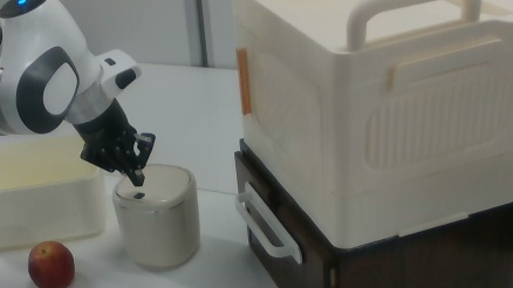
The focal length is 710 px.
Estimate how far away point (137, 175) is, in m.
1.128
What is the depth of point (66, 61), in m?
0.889
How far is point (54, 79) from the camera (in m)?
0.871
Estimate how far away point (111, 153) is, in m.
1.085
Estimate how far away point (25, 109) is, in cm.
85.8
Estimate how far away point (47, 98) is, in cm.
86.7
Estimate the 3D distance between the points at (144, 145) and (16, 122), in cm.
23.9
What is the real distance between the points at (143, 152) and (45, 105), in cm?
23.5
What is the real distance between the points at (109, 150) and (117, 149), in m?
0.022
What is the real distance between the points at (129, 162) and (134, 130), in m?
0.053
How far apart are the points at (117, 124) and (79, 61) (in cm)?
12.4
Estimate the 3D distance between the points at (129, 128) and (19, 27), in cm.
24.0
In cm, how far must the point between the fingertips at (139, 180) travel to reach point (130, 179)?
2.2
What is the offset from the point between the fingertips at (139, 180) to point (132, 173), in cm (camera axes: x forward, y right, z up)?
-3.1, -0.9, 0.9
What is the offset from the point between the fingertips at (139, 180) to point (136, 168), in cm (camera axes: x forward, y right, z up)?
-3.9, -0.3, 1.8
